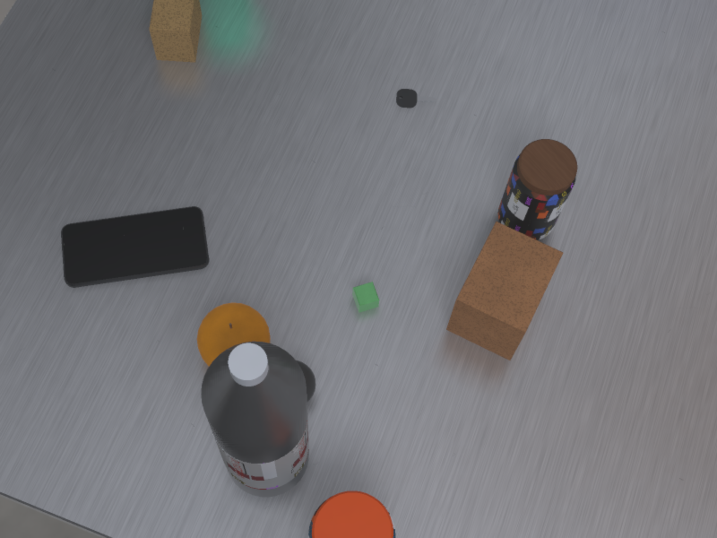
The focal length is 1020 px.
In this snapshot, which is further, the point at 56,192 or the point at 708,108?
the point at 708,108

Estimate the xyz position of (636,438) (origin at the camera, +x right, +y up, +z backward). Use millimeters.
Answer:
(297, -181, -1085)

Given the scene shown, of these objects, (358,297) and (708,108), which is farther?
(708,108)

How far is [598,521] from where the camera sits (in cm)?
104.8

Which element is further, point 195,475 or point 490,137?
point 490,137

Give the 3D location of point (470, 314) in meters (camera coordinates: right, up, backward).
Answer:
(0.116, -0.047, -1.058)

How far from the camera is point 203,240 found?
45.26 inches

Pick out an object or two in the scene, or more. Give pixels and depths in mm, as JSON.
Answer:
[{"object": "jar", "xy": [538, 187], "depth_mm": 1058}, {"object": "phone", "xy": [133, 247], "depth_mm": 1144}, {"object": "box", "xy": [176, 30], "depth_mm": 1196}, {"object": "bottle", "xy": [258, 416], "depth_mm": 815}]

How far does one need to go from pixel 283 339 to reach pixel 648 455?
1.343 feet

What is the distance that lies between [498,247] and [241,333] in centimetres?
28.2

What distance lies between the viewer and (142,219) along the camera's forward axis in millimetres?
1158

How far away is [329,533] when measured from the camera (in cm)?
89.8

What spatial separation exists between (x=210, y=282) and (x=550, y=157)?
0.398 metres

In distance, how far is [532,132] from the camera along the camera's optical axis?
4.040 ft

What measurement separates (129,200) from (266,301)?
8.04 inches

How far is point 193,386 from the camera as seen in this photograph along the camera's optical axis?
1.090 meters

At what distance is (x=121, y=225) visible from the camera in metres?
1.154

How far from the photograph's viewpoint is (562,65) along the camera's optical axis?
50.07 inches
